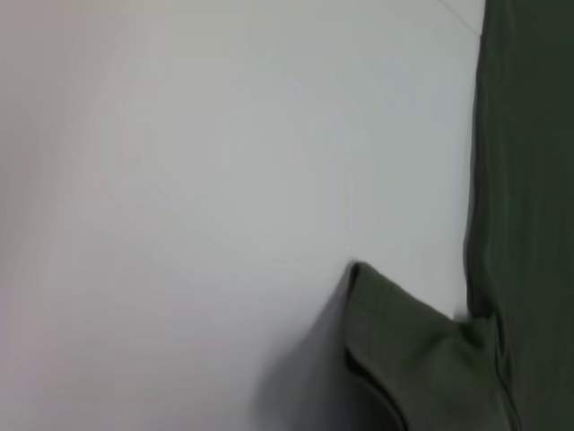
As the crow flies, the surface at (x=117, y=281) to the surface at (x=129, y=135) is 60 mm.
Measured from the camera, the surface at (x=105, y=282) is 198 mm away.
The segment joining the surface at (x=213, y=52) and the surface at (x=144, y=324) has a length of 131 mm.
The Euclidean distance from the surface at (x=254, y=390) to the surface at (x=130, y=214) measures 85 mm.
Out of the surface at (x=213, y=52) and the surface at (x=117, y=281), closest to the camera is the surface at (x=117, y=281).
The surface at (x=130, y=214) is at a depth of 211 mm.
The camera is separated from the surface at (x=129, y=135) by 220 mm.
